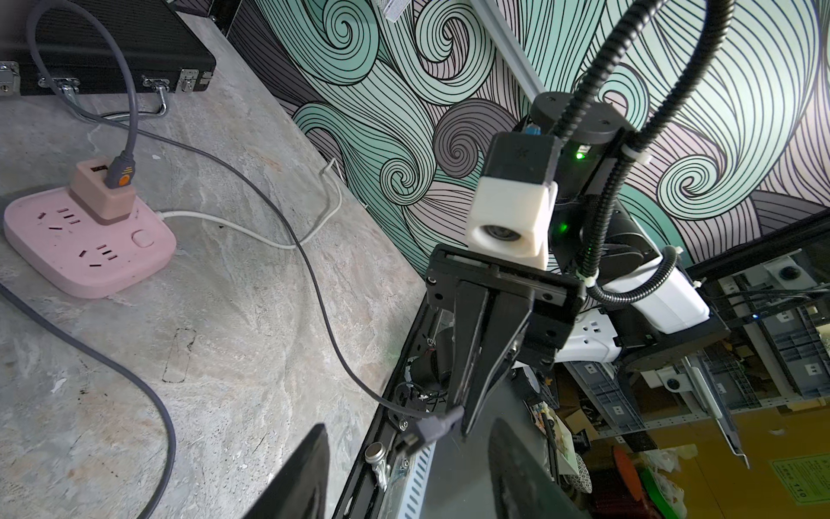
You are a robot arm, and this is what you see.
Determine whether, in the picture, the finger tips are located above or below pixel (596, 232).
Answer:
below
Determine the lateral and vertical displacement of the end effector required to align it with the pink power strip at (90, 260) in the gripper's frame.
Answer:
29.4 cm to the left, 2.9 cm down
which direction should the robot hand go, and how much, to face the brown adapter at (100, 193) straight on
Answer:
27.9 cm to the left, 2.4 cm up
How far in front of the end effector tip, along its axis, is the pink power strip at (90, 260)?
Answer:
17.9 cm
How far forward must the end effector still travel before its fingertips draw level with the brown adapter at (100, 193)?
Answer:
19.9 cm
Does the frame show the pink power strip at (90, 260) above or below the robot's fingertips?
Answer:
above
